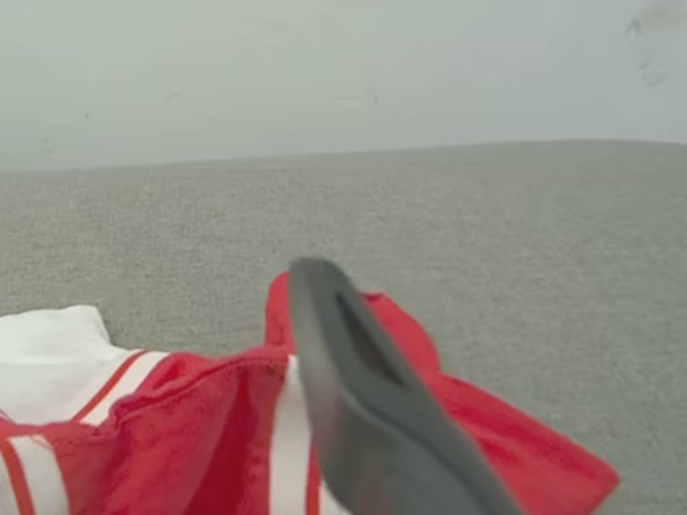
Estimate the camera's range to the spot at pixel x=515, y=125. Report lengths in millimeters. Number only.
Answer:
681
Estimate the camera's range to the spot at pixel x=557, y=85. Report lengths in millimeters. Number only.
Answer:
667
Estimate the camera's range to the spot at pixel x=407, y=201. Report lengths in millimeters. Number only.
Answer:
435
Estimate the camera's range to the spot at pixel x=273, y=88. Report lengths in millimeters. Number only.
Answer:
623
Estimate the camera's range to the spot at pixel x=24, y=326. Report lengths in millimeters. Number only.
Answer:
297
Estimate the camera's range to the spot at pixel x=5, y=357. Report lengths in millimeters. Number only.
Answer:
285
